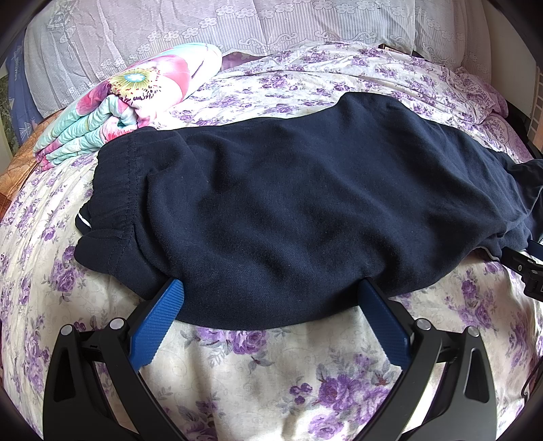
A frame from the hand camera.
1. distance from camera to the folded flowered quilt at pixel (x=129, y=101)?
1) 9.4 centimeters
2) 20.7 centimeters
2) 20.7 centimeters
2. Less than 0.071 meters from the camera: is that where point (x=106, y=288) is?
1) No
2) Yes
1) No
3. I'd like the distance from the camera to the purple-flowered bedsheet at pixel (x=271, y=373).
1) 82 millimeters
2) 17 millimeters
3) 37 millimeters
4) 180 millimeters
1) 82 millimeters
